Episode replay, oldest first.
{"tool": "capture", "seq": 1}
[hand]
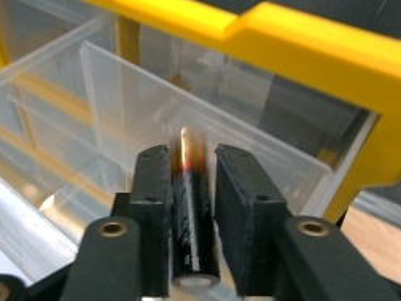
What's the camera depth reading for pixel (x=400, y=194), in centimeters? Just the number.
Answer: 130.2
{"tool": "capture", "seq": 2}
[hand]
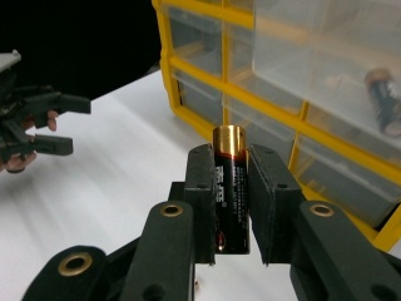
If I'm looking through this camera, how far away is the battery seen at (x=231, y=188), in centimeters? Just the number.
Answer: 9.2
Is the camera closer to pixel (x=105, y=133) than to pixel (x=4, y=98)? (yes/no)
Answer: No
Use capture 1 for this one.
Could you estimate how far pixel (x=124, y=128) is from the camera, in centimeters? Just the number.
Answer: 17.1
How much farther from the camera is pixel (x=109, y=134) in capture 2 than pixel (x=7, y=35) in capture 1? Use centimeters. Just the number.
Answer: 26.9
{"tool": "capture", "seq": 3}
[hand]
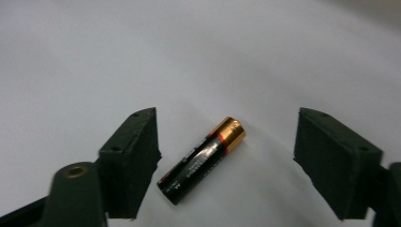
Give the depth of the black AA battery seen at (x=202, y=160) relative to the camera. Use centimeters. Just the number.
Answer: 11.0
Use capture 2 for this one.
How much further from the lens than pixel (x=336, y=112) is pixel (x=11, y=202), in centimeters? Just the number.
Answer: 24.7
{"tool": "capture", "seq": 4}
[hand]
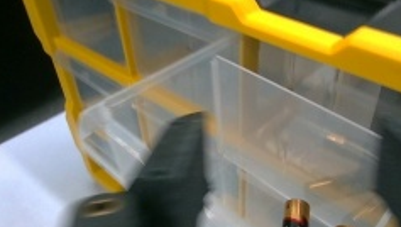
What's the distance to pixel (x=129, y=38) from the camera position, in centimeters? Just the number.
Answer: 30.2
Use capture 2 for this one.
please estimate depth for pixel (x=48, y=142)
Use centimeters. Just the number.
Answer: 31.2
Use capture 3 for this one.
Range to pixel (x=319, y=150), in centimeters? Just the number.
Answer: 7.8
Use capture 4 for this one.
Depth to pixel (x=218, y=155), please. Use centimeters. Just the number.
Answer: 24.5
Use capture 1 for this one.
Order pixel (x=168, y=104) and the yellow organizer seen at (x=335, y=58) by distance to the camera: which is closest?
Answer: yellow organizer seen at (x=335, y=58)
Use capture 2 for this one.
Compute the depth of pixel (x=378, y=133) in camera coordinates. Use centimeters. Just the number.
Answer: 14.1
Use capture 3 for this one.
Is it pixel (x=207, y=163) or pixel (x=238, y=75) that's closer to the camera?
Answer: pixel (x=207, y=163)
